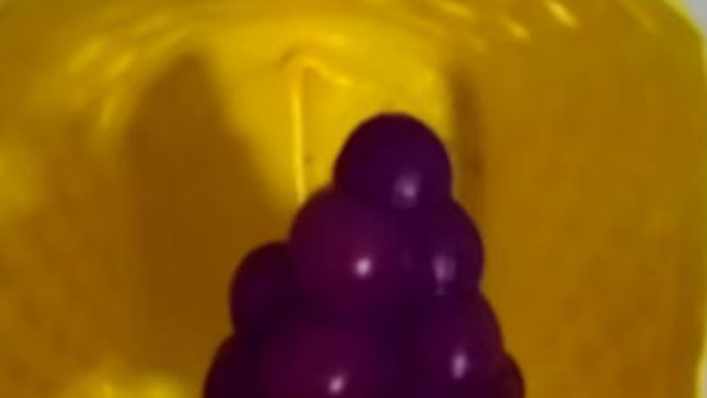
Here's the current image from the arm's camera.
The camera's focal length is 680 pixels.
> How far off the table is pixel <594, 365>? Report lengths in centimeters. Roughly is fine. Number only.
7
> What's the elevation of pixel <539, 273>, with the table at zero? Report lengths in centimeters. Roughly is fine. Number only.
4
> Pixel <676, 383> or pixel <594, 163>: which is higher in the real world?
pixel <676, 383>
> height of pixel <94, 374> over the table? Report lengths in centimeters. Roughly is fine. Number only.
4
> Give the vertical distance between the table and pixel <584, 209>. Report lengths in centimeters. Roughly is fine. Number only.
6
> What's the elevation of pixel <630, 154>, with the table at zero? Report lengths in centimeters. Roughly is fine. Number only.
8
